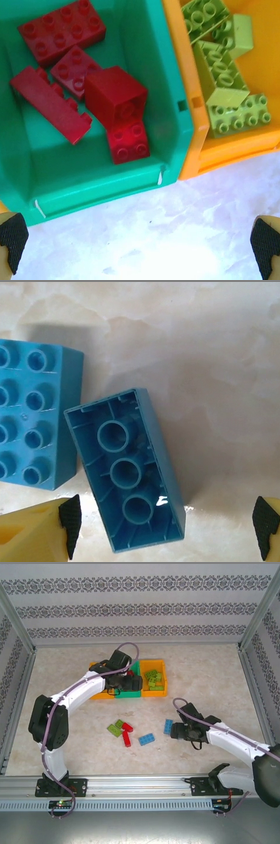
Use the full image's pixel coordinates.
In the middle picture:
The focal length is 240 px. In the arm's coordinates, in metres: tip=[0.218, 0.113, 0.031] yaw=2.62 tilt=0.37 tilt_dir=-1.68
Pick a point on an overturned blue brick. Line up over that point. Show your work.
Overturned blue brick: pixel (125, 471)
Going straight down, the gripper lands at: (168, 501)
Offset right in the picture ≈ -0.020 m
Offset up in the picture ≈ 0.011 m
Picture right, in the arm's axes = (cos(yaw), sin(yaw)) = (cos(2.62), sin(2.62)) = (-0.867, 0.498)
Picture up, in the arm's axes = (-sin(yaw), cos(yaw)) = (-0.498, -0.867)
Move = offset right · picture right + offset up · picture up = -0.020 · (-0.867, 0.498) + 0.011 · (-0.498, -0.867) = (0.012, -0.019) m
Goal = tip + move = (0.218, 0.113) + (0.012, -0.019) = (0.230, 0.094) m
Length of the move = √(0.012² + (-0.019)²) = 0.022 m
Lined up before the move (within 0.02 m)? 0.022 ≥ 0.02, so no
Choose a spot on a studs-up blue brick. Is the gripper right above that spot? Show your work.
Studs-up blue brick: pixel (26, 423)
Going straight down, the gripper lands at: (168, 501)
Offset right in the picture ≈ -0.063 m
Offset up in the picture ≈ 0.033 m
Picture right, in the arm's axes = (cos(yaw), sin(yaw)) = (cos(2.62), sin(2.62)) = (-0.867, 0.498)
Picture up, in the arm's axes = (-sin(yaw), cos(yaw)) = (-0.498, -0.867)
Move = offset right · picture right + offset up · picture up = -0.063 · (-0.867, 0.498) + 0.033 · (-0.498, -0.867) = (0.038, -0.060) m
Goal = tip + move = (0.218, 0.113) + (0.038, -0.060) = (0.256, 0.053) m
Length of the move = √(0.038² + (-0.060)²) = 0.071 m
Lined up (within 0.02 m)? 0.071 ≥ 0.02, so no
